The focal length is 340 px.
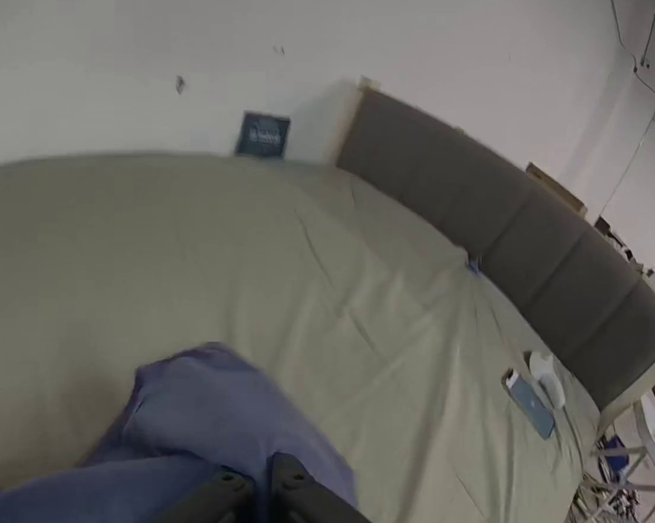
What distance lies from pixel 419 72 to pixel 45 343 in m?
1.565

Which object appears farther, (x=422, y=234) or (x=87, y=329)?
(x=422, y=234)

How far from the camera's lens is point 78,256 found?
0.367 metres

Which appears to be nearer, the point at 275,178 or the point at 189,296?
the point at 189,296

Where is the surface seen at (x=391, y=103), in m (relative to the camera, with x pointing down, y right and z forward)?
(-0.513, 0.221, 1.022)

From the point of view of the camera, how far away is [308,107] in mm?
1107

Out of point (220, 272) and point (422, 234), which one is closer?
point (220, 272)

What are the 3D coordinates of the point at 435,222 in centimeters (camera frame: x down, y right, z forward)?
(-11.6, 30.7, 93.6)

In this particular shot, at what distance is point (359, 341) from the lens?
0.458 metres

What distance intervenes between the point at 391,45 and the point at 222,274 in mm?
1173

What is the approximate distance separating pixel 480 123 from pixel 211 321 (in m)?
2.052

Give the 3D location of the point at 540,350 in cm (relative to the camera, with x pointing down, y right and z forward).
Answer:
(18.1, 50.9, 68.0)

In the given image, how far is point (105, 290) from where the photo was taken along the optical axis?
34.1 cm

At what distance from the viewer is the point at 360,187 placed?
0.989 m

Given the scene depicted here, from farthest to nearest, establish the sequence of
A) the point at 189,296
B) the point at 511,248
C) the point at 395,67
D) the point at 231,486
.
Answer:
the point at 395,67 > the point at 511,248 > the point at 189,296 > the point at 231,486

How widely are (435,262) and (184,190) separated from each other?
56.2cm

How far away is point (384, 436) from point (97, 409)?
309mm

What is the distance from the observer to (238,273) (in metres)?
0.470

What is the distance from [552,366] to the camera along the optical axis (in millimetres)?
626

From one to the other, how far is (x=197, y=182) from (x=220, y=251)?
0.854ft

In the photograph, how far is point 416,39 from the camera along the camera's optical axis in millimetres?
1185

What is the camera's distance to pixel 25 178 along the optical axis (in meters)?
0.464

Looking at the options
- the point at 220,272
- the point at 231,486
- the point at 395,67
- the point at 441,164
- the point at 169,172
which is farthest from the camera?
the point at 395,67
